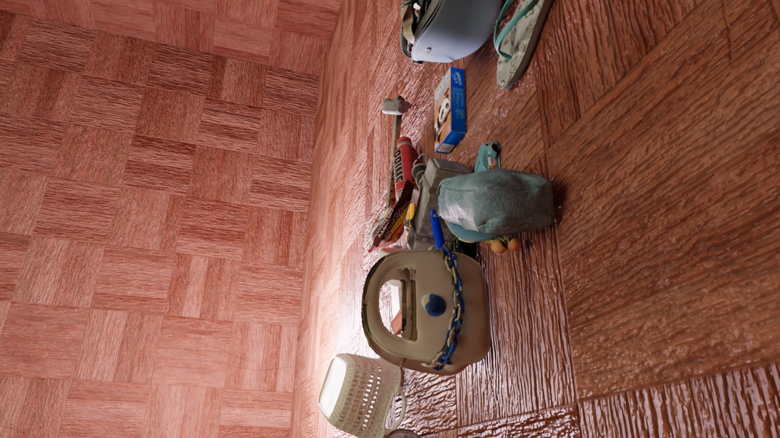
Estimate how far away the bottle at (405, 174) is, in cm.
130.0
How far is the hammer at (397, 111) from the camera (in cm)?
141.1
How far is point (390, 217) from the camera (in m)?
1.056
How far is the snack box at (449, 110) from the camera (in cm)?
111.6
